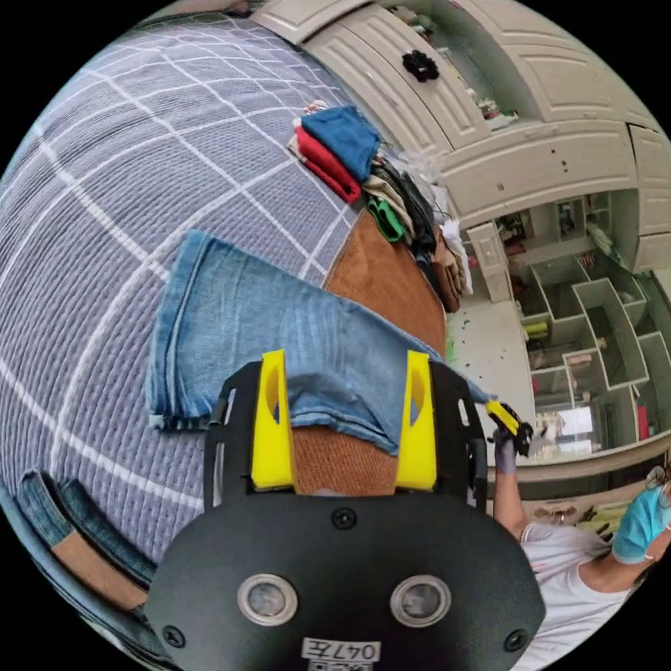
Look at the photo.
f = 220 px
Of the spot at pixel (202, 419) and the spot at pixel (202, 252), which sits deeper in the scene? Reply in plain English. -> I'd go with the spot at pixel (202, 252).
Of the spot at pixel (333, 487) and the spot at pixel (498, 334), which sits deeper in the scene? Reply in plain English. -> I'd go with the spot at pixel (498, 334).
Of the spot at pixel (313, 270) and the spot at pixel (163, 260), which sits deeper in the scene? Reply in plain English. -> I'd go with the spot at pixel (313, 270).
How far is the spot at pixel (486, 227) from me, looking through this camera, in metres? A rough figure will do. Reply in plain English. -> The spot at pixel (486, 227) sits about 1.30 m away.
